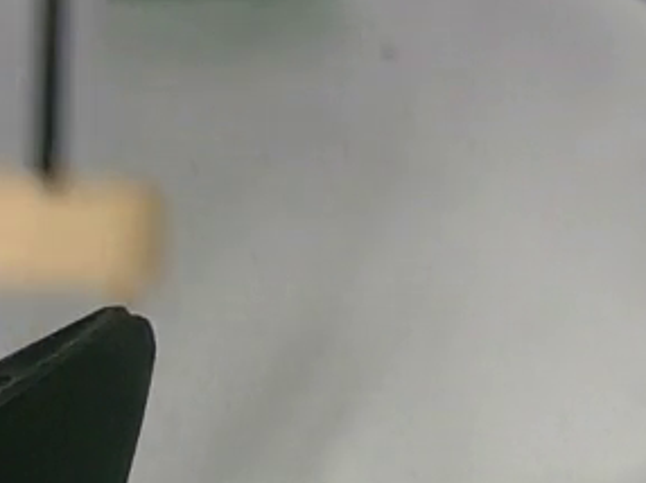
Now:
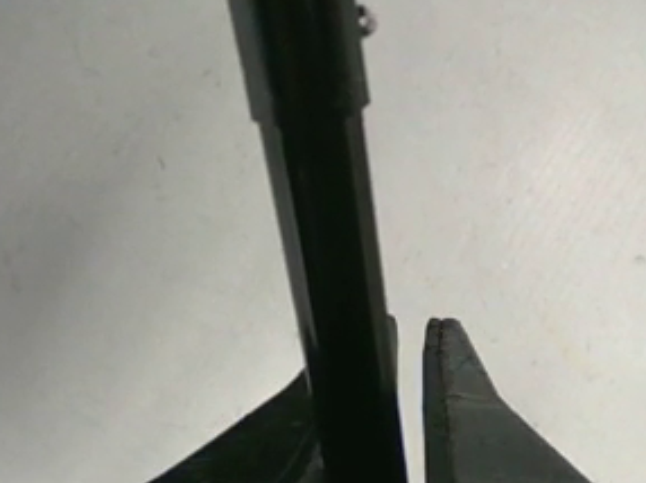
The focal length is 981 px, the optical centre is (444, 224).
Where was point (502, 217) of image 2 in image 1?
[459, 403]
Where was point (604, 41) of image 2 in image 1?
[520, 285]
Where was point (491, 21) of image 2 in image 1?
[439, 283]
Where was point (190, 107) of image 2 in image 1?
[248, 356]
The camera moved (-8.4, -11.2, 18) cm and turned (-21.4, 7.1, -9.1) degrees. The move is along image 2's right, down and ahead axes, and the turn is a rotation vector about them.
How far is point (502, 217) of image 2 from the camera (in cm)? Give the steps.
Same point in image 1: (459, 403)
Lens distortion: small
Without the rotation = (459, 403) rotated by (21.4, -7.1, 9.1) degrees = (337, 23)
Parallax in y = 23 - 217 = -194 px
Pixels from centre = 23 - 224 = -201 px
Depth = (focal length · move down - pixels from centre · move ahead) / parallax = (981 · (-11.2) - (-201) · 18) / (-194) = (-10987.2 - (-3618)) / (-194) = -7369.2 / (-194) = 38.0 cm
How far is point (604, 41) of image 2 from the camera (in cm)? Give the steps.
Same point in image 1: (520, 285)
Lens distortion: small
Without the rotation = (520, 285) rotated by (21.4, -7.1, 9.1) degrees = (417, -88)
Parallax in x = 417 - 604 = -187 px
Pixels from centre = 417 - 444 = -27 px
Depth = (focal length · move right - pixels from centre · move ahead) / parallax = (981 · (-8.4) - (-27) · 18) / (-187) = (-8240.4 - (-486)) / (-187) = -7754.4 / (-187) = 41.5 cm
